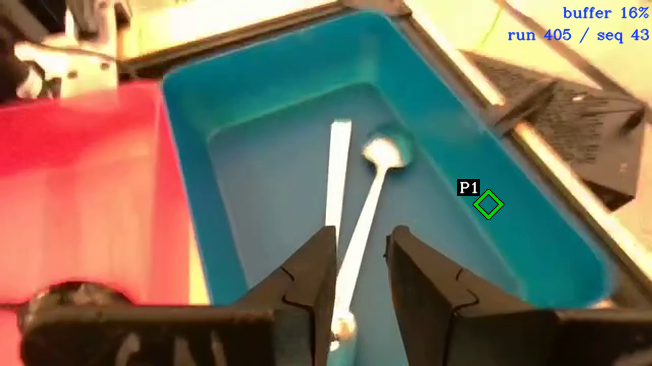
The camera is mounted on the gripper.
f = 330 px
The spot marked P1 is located 14.9 centimetres from the end effector's fingertips.
